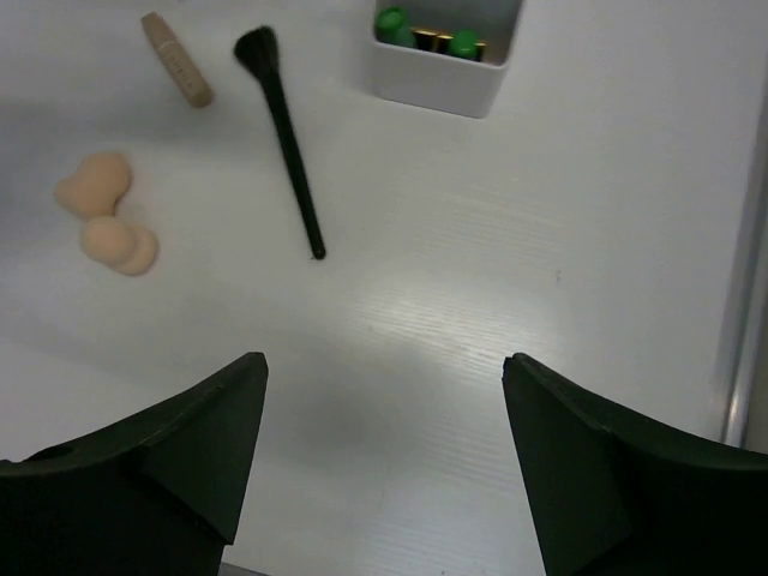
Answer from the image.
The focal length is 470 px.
[request] How far must the fingertips go to be at the brush located at x=288, y=145?
(a) 26.1 centimeters (b) 46.9 centimeters
[reply] (a) 26.1 centimeters
